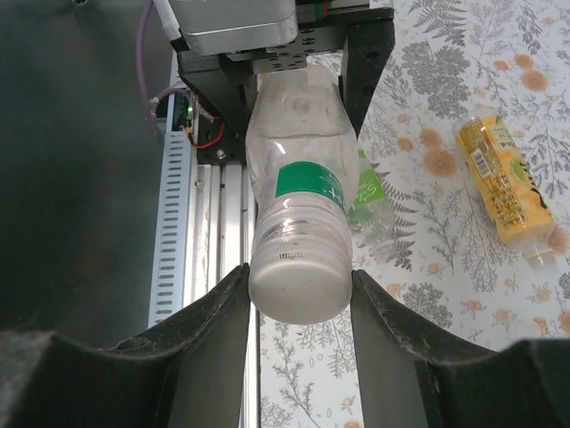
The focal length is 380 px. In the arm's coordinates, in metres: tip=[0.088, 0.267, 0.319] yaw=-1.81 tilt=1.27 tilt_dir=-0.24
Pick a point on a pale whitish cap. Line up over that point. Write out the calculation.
Pale whitish cap: at (296, 292)
Going straight down, the gripper lands at: (301, 276)
Error right in the image ≈ -0.002 m
Error up in the image ≈ -0.009 m
Image right, in the arm's axes = (cos(yaw), sin(yaw)) = (cos(-1.81), sin(-1.81)) = (-0.237, -0.972)
Image up, in the arm's axes = (-sin(yaw), cos(yaw)) = (0.972, -0.237)
Move = error right × image right + error up × image up = -0.002 × (-0.237, -0.972) + (-0.009) × (0.972, -0.237) = (-0.008, 0.004) m
New position = tip + move = (0.088, 0.267) + (-0.008, 0.004) = (0.080, 0.271) m
Distance to move = √((-0.008)² + 0.004²) = 0.009 m
Lined up before moving (within 0.02 m)? 0.009 < 0.02, so yes
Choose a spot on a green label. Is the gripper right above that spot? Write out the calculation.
Green label: at (309, 183)
Going straight down, the gripper lands at: (301, 276)
Error right in the image ≈ 0.003 m
Error up in the image ≈ 0.039 m
Image right, in the arm's axes = (cos(yaw), sin(yaw)) = (cos(-1.81), sin(-1.81)) = (-0.237, -0.972)
Image up, in the arm's axes = (-sin(yaw), cos(yaw)) = (0.972, -0.237)
Move = error right × image right + error up × image up = 0.003 × (-0.237, -0.972) + 0.039 × (0.972, -0.237) = (0.037, -0.012) m
New position = tip + move = (0.088, 0.267) + (0.037, -0.012) = (0.125, 0.255) m
Distance to move = √(0.037² + (-0.012)²) = 0.039 m
Lined up (within 0.02 m)? 0.039 ≥ 0.02, so no
